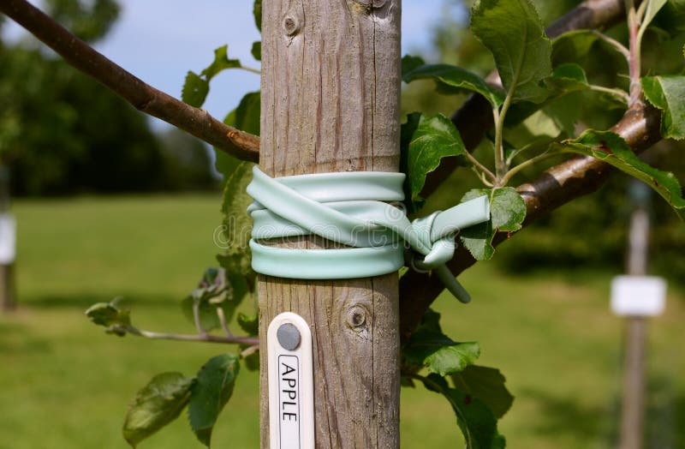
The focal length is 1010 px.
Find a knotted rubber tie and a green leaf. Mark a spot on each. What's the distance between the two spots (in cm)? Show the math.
Knotted rubber tie: at (352, 227), depth: about 51.8 cm
Green leaf: at (236, 222), depth: about 62.1 cm
Offset in the image plane: about 7.0 cm
Depth offset = 62.1 - 51.8 = 10.3 cm
Total distance = sqrt(offset in the image plane^2 + depth offset^2) = sqrt(7.0^2 + 10.3^2) = 12.5 cm
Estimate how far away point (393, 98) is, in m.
0.536
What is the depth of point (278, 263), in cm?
52.8
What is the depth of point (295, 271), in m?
0.523
